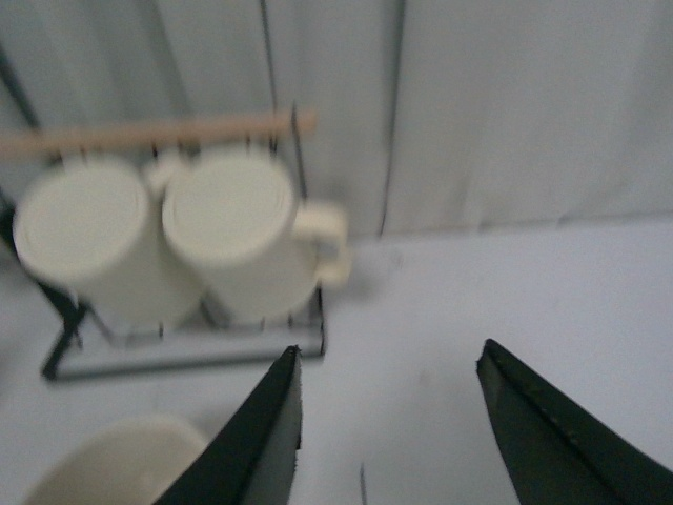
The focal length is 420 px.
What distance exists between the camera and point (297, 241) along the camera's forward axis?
0.248 m

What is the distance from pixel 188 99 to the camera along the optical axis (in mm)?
315

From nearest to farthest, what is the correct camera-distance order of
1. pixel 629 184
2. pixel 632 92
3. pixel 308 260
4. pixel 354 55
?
pixel 308 260, pixel 354 55, pixel 632 92, pixel 629 184

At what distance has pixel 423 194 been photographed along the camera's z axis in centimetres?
38.6

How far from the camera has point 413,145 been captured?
1.145ft

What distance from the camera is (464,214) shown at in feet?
1.337

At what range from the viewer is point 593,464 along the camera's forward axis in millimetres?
64

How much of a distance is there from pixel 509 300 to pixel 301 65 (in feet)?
0.909

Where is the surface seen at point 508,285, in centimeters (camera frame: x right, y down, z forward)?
(16.8, 2.8, 41.0)

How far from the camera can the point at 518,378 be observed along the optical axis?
83 millimetres

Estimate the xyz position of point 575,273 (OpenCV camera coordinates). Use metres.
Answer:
(0.241, 0.016, 0.420)

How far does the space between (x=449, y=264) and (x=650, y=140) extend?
0.206 metres

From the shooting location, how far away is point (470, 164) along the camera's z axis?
1.202ft

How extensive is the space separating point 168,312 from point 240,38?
0.189 metres

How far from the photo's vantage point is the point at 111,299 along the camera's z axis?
0.230 m

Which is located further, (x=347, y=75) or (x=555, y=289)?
(x=555, y=289)

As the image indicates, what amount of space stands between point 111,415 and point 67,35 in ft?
0.908

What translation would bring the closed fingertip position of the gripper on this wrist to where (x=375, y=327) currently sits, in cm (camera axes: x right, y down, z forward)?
(2.7, 4.1, 27.8)

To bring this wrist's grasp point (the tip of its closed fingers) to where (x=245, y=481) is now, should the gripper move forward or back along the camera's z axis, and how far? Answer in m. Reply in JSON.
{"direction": "back", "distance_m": 0.033}

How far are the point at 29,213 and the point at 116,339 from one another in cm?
16.2

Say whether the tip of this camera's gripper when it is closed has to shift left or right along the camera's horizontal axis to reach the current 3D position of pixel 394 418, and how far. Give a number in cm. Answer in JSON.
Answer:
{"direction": "right", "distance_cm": 3.5}

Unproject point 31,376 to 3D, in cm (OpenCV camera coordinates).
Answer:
(-26.3, 10.2, 35.5)

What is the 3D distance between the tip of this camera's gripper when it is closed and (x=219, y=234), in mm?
156

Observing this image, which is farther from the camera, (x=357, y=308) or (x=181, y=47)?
(x=357, y=308)

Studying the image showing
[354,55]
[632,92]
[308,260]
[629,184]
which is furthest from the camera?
[629,184]

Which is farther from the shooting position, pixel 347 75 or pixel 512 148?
pixel 512 148

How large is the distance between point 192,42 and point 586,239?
431 millimetres
